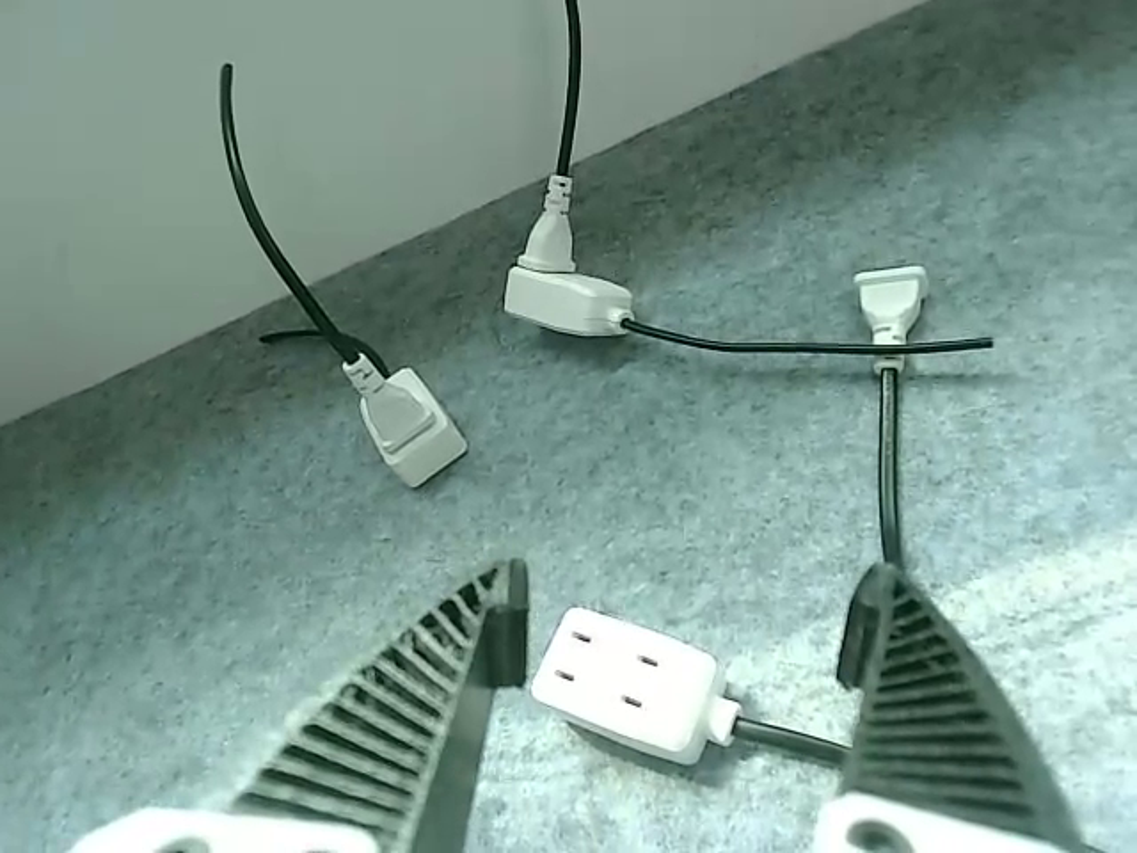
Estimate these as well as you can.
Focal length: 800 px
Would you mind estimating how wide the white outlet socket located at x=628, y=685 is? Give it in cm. 3.1 centimetres
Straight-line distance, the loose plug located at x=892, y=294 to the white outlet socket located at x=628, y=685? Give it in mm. 157 millimetres
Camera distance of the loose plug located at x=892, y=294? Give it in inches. 10.7 inches
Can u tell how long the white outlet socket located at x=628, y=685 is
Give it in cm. 5.5 centimetres
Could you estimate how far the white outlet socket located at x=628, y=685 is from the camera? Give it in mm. 216 millimetres
